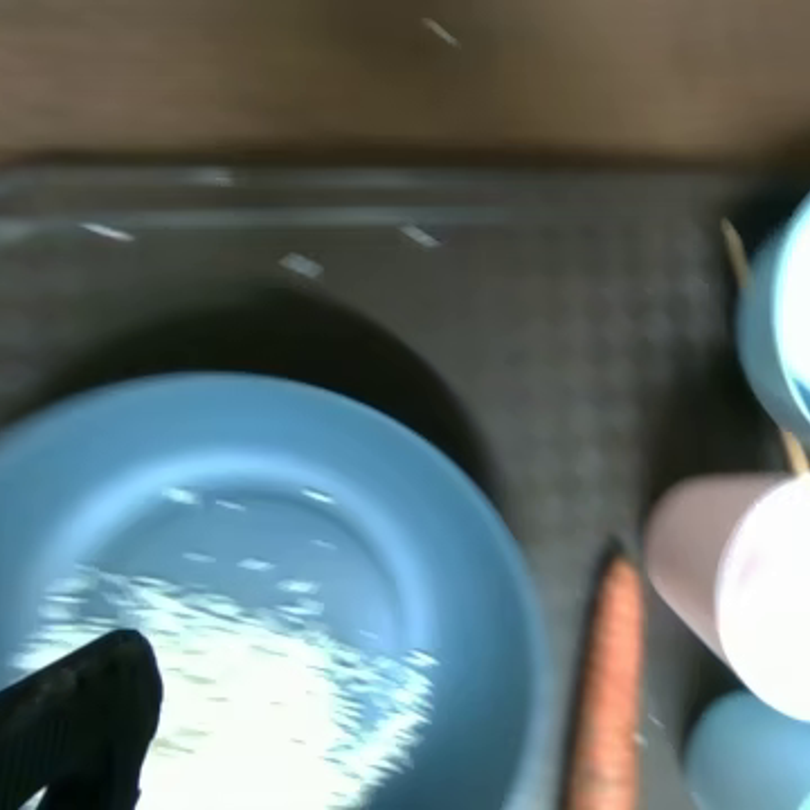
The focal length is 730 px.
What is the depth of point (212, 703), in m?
0.259
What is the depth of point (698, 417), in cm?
31.1
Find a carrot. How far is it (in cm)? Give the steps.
Position in the image: (606, 750)
Endpoints: (581, 681), (637, 687)
Size in the image = √((637 - 581)² + (687 - 681)²) = 56 px
True size ≈ 2.2 cm
Depth = focal length · true size / size in the image = 730 · 2.2 / 56 = 28.7 cm
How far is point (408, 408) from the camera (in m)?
0.283
